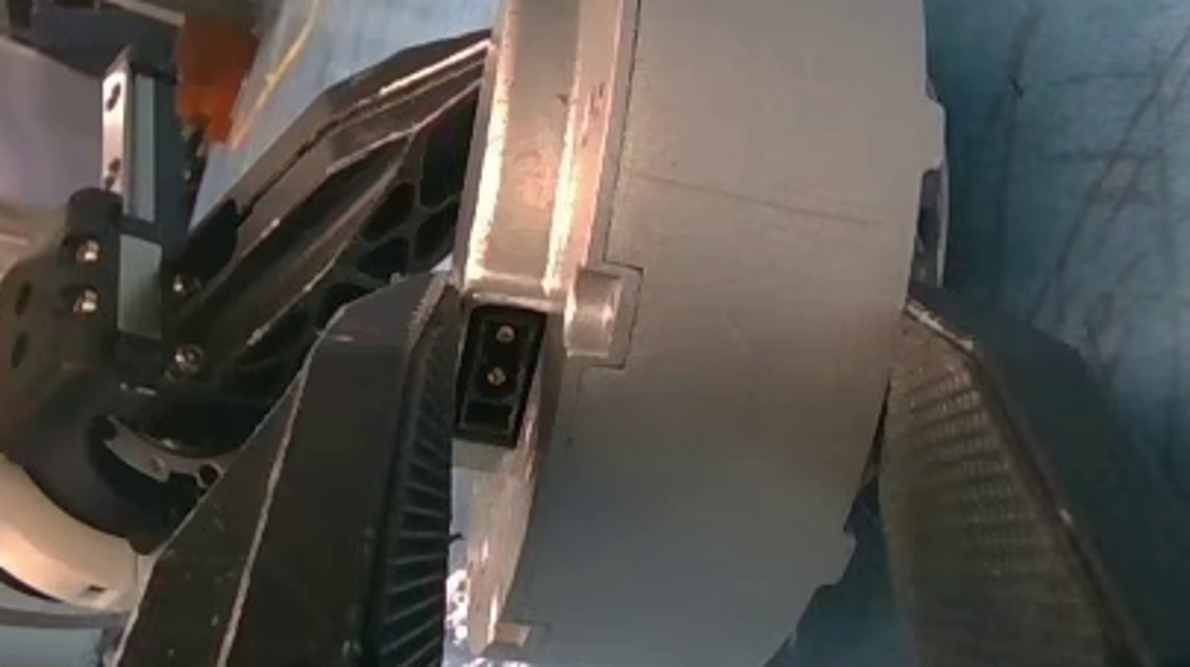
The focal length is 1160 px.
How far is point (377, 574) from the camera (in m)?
0.067
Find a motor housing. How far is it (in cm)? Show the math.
Location: (730, 271)
Endpoints: (461, 214), (907, 292)
Size in the image = √((907 − 461)² + (292 − 214)²) = 453 px
Physical size ≈ 3.8 cm
Distance = focal length × physical size ÷ size in the image = 1160 × 3.8 ÷ 453 = 9.7 cm
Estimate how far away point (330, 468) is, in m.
0.073
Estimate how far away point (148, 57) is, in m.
0.204
